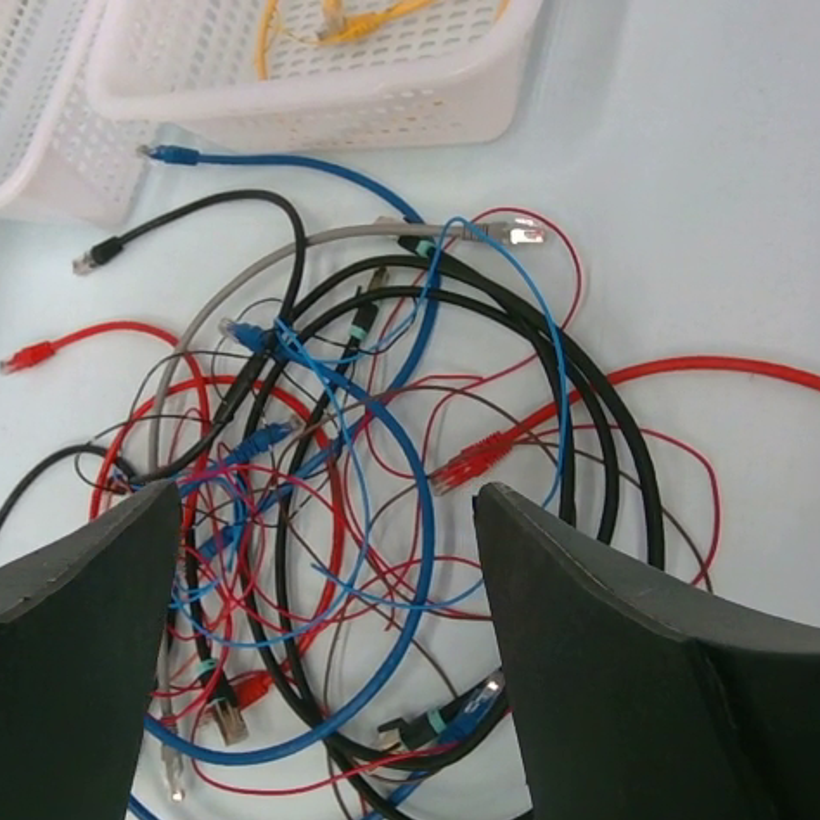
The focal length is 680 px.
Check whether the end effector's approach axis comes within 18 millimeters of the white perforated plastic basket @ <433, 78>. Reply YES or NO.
NO

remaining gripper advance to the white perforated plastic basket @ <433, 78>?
It's 205 millimeters.

